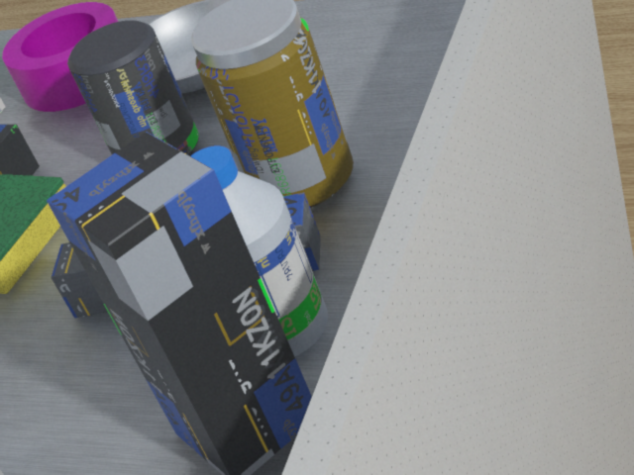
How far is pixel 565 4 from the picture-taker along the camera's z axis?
96.2 centimetres

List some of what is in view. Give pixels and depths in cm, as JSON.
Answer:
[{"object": "can", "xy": [131, 86], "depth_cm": 93.0}, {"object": "box", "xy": [187, 301], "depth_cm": 63.1}]

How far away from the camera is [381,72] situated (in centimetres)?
100.5

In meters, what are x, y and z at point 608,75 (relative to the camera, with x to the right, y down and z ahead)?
(0.598, -0.332, 2.442)

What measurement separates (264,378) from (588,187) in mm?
463

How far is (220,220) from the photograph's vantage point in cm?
62.5

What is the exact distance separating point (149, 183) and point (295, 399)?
0.173 metres

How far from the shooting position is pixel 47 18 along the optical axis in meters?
1.162

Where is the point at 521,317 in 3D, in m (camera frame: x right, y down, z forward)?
(0.141, 0.055, 0.824)

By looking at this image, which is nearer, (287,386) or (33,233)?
(287,386)

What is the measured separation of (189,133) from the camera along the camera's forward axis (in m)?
0.985

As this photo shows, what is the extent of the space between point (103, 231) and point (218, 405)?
13.4cm

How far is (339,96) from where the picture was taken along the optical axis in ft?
3.269

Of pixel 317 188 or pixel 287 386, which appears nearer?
pixel 287 386

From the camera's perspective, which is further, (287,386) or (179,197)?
(287,386)

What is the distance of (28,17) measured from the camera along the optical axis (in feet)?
11.396

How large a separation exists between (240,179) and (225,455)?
0.541 feet

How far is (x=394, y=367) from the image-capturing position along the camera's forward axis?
59.3 cm
